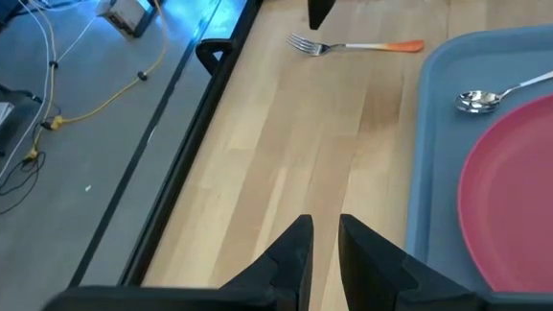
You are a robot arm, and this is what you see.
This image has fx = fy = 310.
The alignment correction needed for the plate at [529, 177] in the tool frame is 22.2 cm to the right and 5.0 cm down.
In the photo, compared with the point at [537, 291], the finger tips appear higher.
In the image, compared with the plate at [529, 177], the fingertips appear lower.
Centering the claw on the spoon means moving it 20.0 cm to the right and 1.4 cm up.
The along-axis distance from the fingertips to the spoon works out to 26.6 cm.
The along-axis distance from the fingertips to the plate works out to 19.1 cm.
